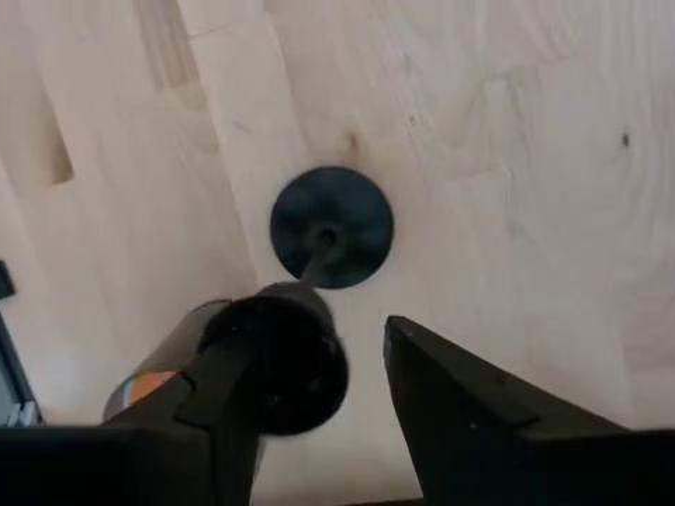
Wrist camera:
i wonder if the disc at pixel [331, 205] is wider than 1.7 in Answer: yes
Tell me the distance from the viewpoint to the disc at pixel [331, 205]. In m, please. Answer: 0.244 m
